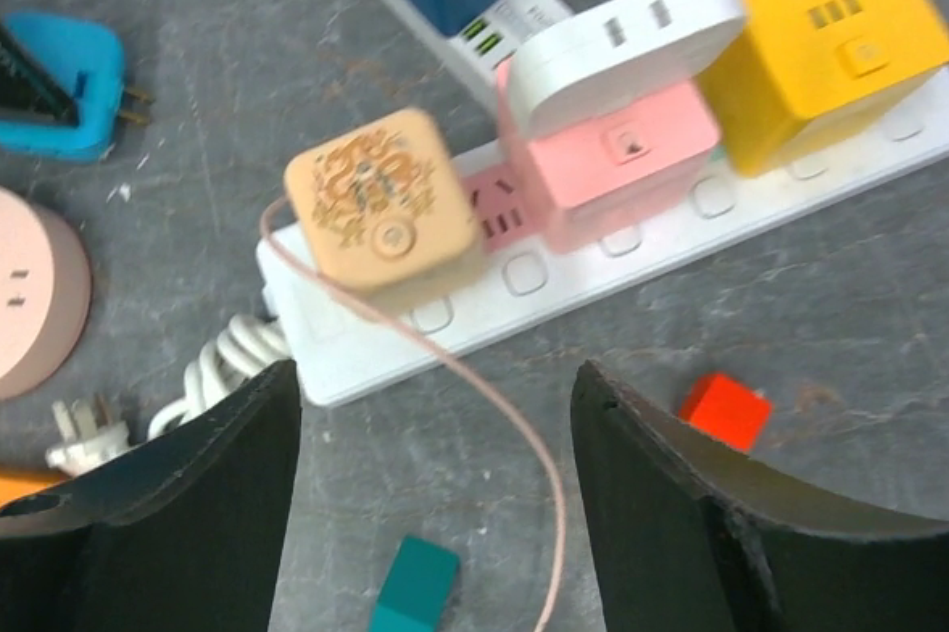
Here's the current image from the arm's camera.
**Question:** To make the centring error on the blue plug at (73, 47) worse, should the camera be rotated left or right?
**Answer:** right

**Question:** If this image were projected onto a thin translucent screen, which side of the white adapter at (529, 10) would the beige cube adapter at (372, 184) seem to be on, left or right, to someone standing behind the screen?
**Answer:** right

**Question:** If the white plug at (73, 453) were dragged vertically to the bottom of the photo, would the bottom-right quarter contain it?
**Answer:** no

**Question:** If I poke the left side of the white adapter at (529, 10), as seen in the image, does it move closer to the beige cube adapter at (372, 184)?
**Answer:** no

